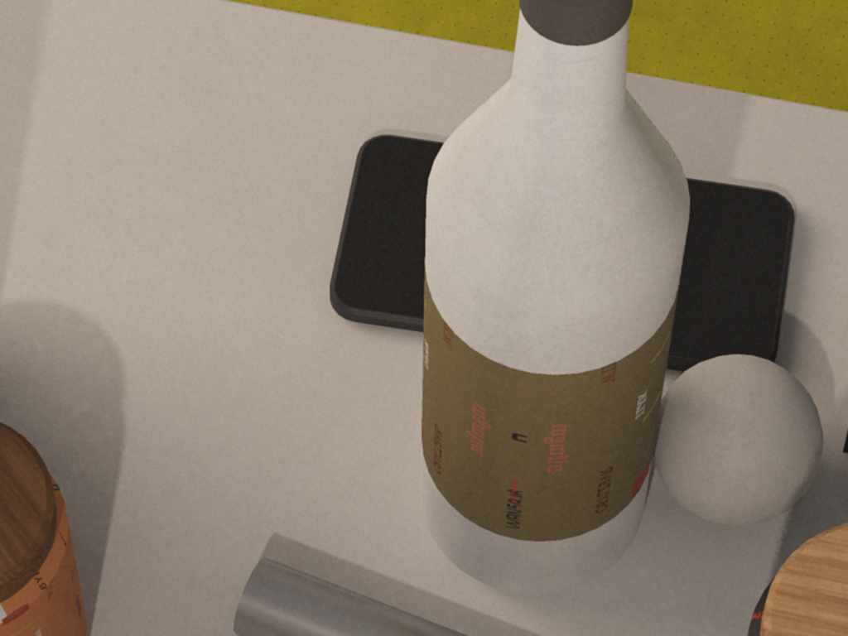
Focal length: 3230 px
The ball @ (738, 440) — depth in centimetres? 104.4 cm.
Out of the bottle @ (548, 309) and pixel (743, 190), which one is the farther away? Pixel (743, 190).
How far away does pixel (817, 633) sit from the point where this was shot in centimetres? 92.4 cm.
How much distance separates the camera from pixel (717, 474) in centimetres? 104.7 cm.
Depth estimate for pixel (350, 352), please. Use centimetres. 112.0 cm.
